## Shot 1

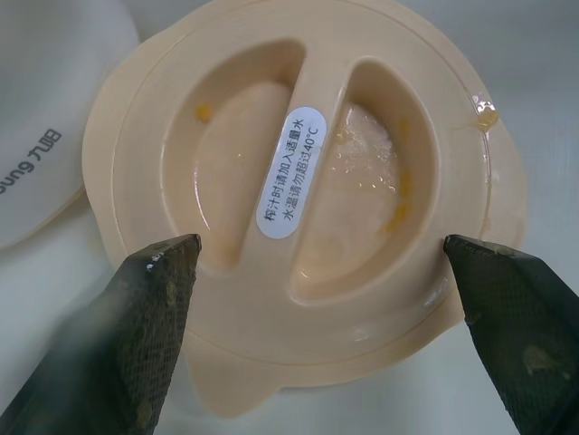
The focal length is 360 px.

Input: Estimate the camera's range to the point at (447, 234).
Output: 10.3 cm
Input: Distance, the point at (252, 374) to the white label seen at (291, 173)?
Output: 5.9 cm
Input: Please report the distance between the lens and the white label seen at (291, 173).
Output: 10.1 cm
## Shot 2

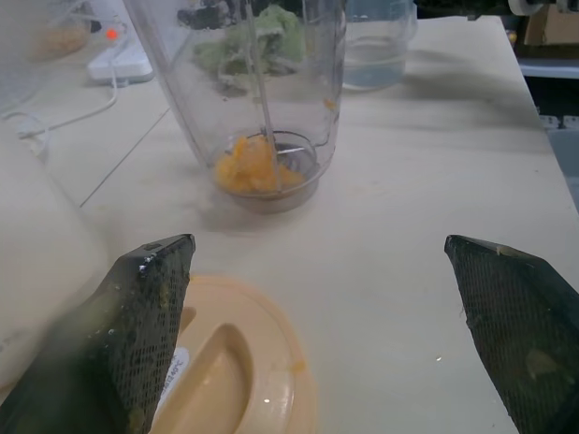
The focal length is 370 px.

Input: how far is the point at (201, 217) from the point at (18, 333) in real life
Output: 13.6 cm
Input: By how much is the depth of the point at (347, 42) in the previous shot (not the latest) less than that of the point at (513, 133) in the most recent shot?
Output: 21.6 cm
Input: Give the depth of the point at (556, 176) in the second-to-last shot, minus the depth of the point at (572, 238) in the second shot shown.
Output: -11.9 cm
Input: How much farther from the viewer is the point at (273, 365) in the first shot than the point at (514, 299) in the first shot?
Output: 3.2 cm
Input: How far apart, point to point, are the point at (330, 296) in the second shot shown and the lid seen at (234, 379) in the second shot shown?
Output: 7.4 cm
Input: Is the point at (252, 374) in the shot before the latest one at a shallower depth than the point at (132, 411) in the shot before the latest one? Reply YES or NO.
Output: NO
